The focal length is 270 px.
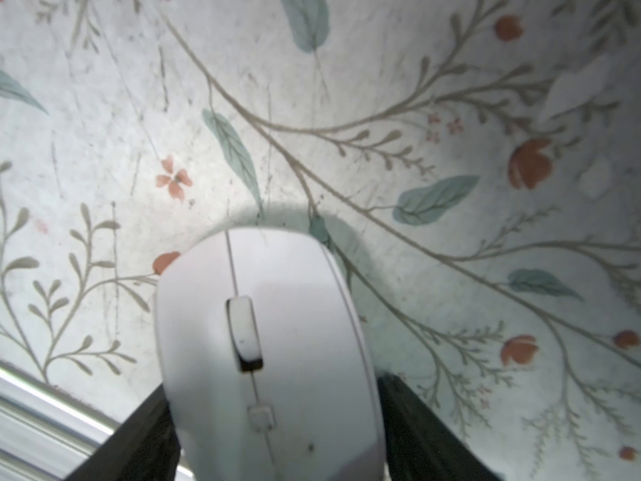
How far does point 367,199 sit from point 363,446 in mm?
62

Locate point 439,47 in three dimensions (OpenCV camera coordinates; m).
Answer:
(0.029, -0.045, 0.071)

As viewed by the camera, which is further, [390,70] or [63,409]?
[63,409]

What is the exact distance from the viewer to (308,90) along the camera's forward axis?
0.071 metres

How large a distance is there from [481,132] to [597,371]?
0.087 meters

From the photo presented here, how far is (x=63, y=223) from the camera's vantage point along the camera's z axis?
0.075 m

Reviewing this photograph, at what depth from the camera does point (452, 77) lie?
0.240ft

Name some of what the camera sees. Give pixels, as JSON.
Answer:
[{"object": "white scroll-wheel mouse", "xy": [266, 333]}]

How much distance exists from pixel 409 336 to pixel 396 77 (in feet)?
0.241

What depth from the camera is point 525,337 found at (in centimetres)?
9.7

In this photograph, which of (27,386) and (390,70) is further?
(27,386)

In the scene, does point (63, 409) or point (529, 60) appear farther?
point (63, 409)

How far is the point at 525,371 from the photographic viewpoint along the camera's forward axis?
10.2 centimetres

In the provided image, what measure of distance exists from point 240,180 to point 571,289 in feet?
0.345

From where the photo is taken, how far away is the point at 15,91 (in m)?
0.064

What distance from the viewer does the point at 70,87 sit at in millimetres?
65

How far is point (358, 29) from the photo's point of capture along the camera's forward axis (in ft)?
0.223

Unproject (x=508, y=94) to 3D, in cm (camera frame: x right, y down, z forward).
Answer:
(4.8, -3.5, 7.5)
